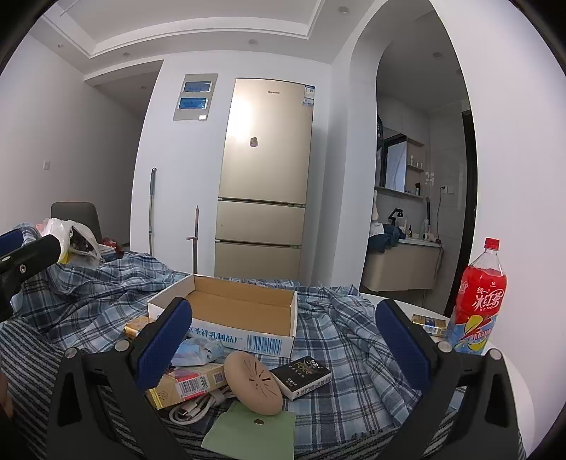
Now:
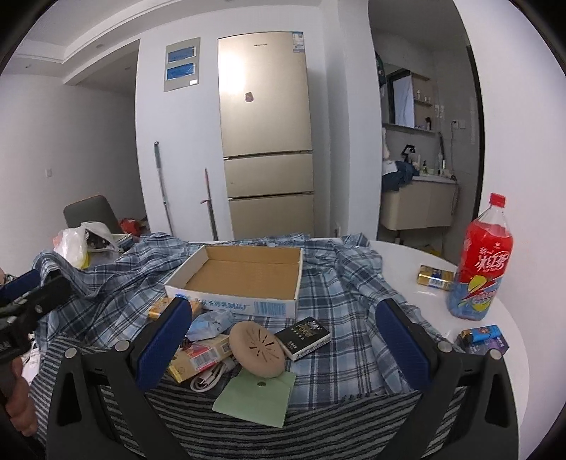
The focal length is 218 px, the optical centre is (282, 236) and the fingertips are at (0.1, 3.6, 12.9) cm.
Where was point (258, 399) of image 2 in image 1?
[256, 437]
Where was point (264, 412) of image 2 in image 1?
[264, 452]
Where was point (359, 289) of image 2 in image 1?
[356, 333]
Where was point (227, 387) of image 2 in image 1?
[217, 423]
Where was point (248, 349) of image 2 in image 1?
[247, 379]
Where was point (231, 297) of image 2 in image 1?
[223, 327]
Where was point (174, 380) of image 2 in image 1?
[153, 405]
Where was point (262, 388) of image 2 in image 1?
[260, 427]
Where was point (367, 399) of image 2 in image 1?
[384, 434]
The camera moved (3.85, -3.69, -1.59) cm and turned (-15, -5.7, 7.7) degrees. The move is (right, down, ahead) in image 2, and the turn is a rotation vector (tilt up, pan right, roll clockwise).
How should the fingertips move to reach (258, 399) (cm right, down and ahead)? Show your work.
Match in image 1: (256, 437)
Lens distortion: too large to triangulate
Estimated depth ~ 17.5 cm
Right of the camera ~ -2.5 cm
Down from the camera ~ 16.6 cm
From the fingertips = (right, down, depth) - fingertips = (-2.5, 16.6, 17.5) - (0.1, 3.6, 12.9) = (-2.6, 13.0, 4.6) cm
Between the fingers? no
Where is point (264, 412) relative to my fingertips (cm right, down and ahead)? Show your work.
Match in image 1: (264, 452)
Lens distortion: too large to triangulate
Estimated depth ~ 15.7 cm
Right of the camera ~ -1.7 cm
Down from the camera ~ 16.8 cm
From the fingertips = (right, down, depth) - fingertips = (-1.7, 16.8, 15.7) - (0.1, 3.6, 12.9) = (-1.8, 13.2, 2.8) cm
Between the fingers? no
